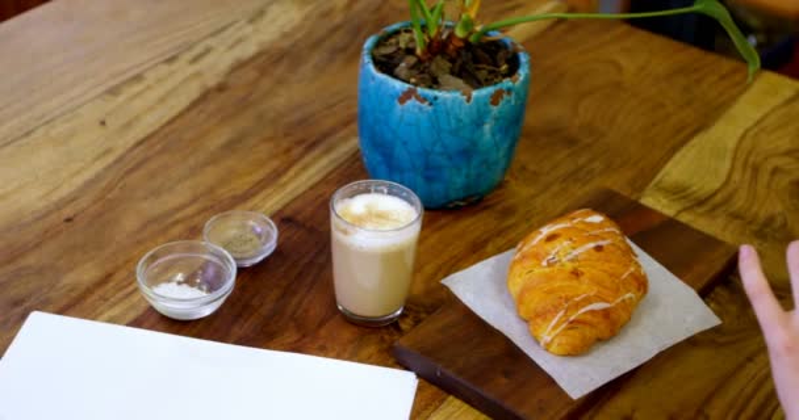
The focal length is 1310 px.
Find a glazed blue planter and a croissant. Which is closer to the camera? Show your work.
Glazed blue planter: at (439, 131), depth ≈ 107.7 cm
Croissant: at (576, 281), depth ≈ 97.8 cm
Comparison: 97.8 < 107.7
Closer: croissant
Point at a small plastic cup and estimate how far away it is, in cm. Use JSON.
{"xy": [185, 278], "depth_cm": 103.6}
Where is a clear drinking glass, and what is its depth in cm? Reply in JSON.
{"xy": [373, 248], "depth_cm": 98.2}
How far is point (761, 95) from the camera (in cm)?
134.4
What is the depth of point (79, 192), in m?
1.117
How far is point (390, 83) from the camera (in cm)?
106.7
